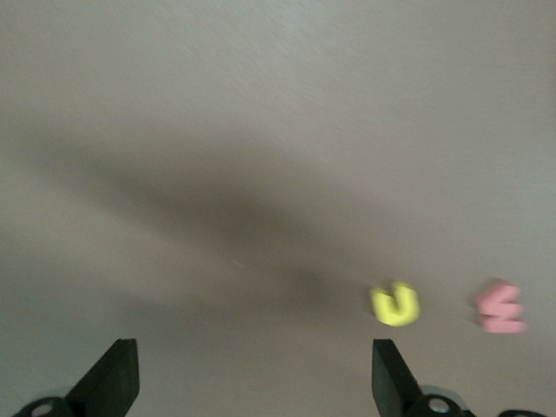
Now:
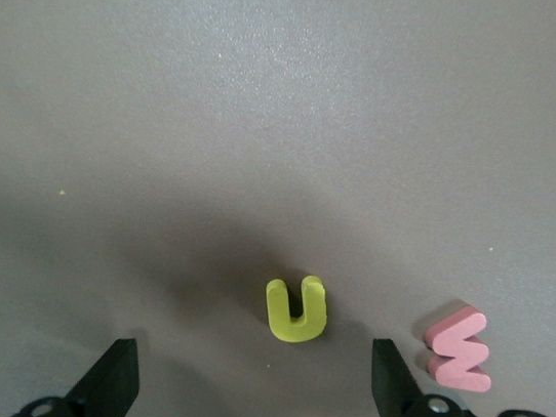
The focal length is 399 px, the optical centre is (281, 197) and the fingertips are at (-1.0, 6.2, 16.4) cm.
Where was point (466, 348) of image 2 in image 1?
[505, 308]
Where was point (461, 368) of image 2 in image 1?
[502, 320]
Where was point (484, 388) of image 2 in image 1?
[523, 330]
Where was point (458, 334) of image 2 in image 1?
[497, 300]
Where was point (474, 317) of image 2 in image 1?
[509, 288]
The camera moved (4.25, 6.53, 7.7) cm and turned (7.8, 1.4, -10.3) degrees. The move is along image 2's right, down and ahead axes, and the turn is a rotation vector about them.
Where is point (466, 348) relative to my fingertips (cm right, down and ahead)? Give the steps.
Same point in image 1: (505, 308)
Lens distortion: small
Corrected for the turn = (505, 308) rotated by (-7.8, -1.4, 10.3) degrees = (475, 407)
Parallax in y = 407 − 348 = 59 px
Pixels from centre = 407 − 197 = 210 px
Depth = (focal length × move down − pixels from centre × move ahead) / parallax = (399 × 6.53 − 210 × 7.7) / 59 = (2605.47 − 1617) / 59 = 988.47 / 59 = 16.8 cm
Right of the camera ≈ 7.9 cm
Down from the camera ≈ 6.5 cm
Offset = (right, down, depth) − fingertips = (7.9, 6.5, 16.8) − (-1.0, 6.2, 16.4) = (8.9, 0.3, 0.4) cm
If I closed now, would that point be between the fingertips? no
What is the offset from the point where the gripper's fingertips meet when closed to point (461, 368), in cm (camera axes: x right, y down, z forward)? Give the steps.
Same point in image 1: (502, 320)
Lens distortion: small
Corrected for the turn = (502, 320) rotated by (-7.8, -1.4, 10.3) degrees = (471, 420)
Parallax in y = 420 − 368 = 52 px
Pixels from centre = 420 − 197 = 223 px
Depth = (focal length × move down − pixels from centre × move ahead) / parallax = (399 × 6.53 − 223 × 7.7) / 52 = (2605.47 − 1717.1) / 52 = 888.37 / 52 = 17.1 cm
Right of the camera = (x − centre x) × depth / focal length = (461 − 281) × 17.1 / 399 = 7.7 cm
Down from the camera = (y − centre y) × depth / focal length = (368 − 197) × 17.1 / 399 = 7.3 cm
Offset = (right, down, depth) − fingertips = (7.7, 7.3, 17.1) − (-1.0, 6.2, 16.4) = (8.7, 1.1, 0.7) cm
If I closed now, would that point be between the fingertips? no
